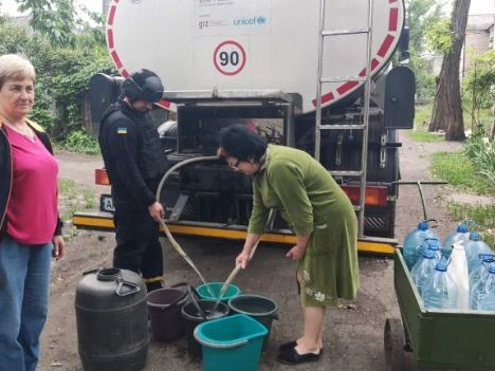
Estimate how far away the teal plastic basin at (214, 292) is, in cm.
356.2
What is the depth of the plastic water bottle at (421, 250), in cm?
281.9
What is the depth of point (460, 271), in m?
2.605
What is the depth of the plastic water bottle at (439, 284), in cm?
255.5
